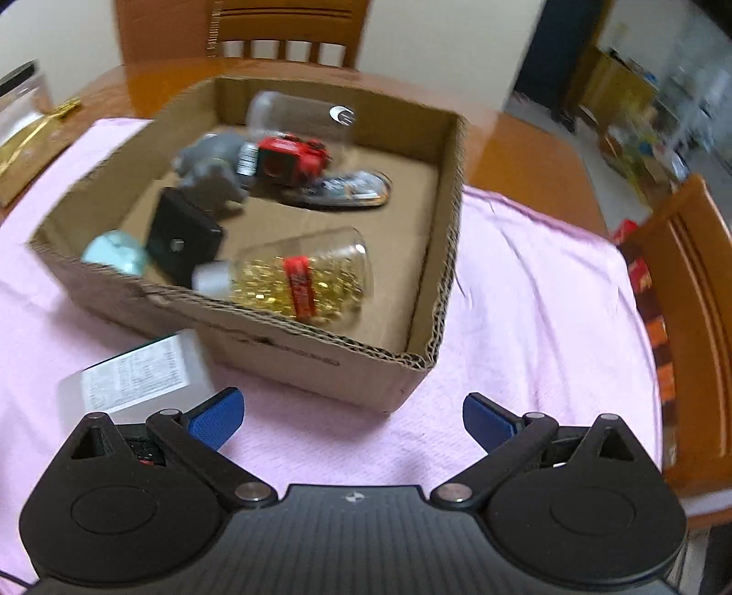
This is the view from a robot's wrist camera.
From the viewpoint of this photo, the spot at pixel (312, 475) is 17.2 centimeters away.
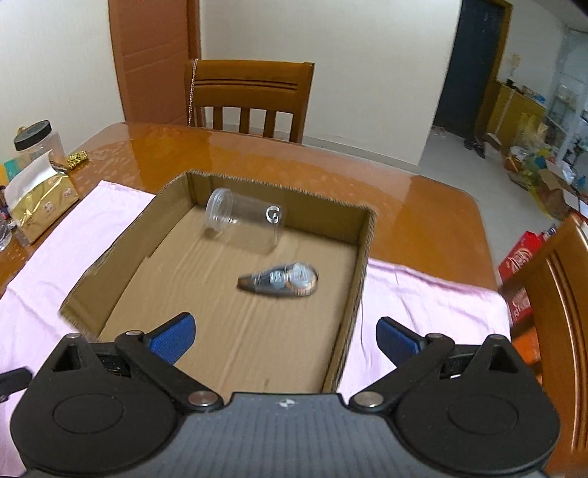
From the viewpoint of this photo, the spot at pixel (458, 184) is 199.2 centimeters away.
